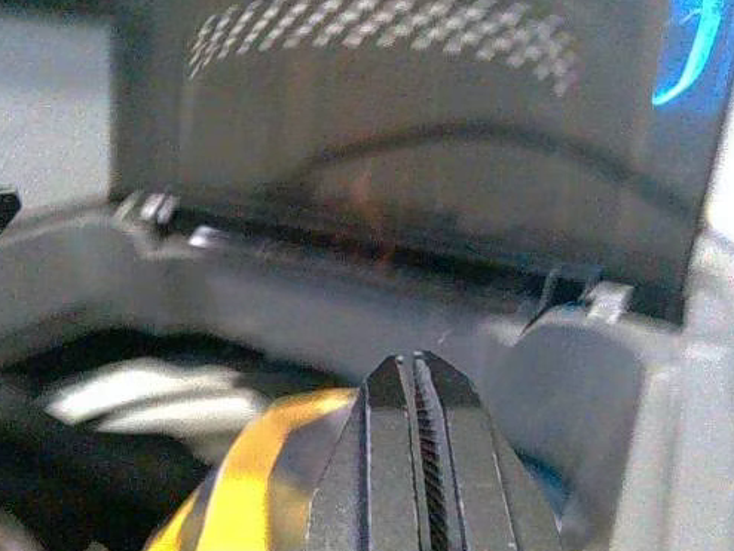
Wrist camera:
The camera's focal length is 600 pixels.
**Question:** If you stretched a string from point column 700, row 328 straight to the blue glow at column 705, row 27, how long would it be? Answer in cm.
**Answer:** 15.5 cm

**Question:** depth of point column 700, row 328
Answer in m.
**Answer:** 0.331 m

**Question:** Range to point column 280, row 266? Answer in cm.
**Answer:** 44.1 cm

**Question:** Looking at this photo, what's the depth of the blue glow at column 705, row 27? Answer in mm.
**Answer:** 306 mm

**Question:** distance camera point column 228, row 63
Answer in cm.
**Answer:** 45.8 cm

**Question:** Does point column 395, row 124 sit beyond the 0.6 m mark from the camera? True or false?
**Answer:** false

